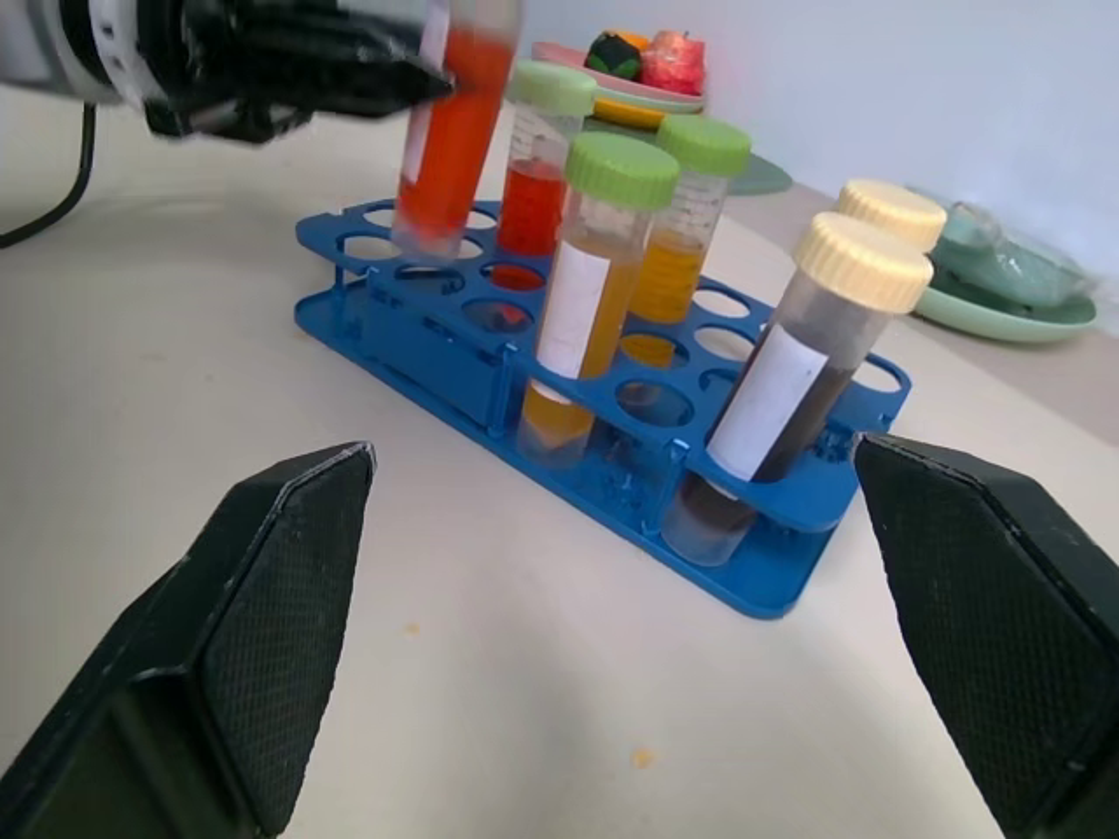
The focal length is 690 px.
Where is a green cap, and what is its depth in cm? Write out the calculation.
Location: (619, 170)
Endpoints: (568, 155), (676, 186)
Size in pixels = sqrt((676 - 568)^2 + (186 - 155)^2) = 112 px
Physical size ≈ 3.4 cm
Depth = focal length * physical size / size in pixels = 690 * 3.4 / 112 = 20.9 cm
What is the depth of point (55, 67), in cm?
25.7
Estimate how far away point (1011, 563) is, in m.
0.068
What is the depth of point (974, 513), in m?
0.073
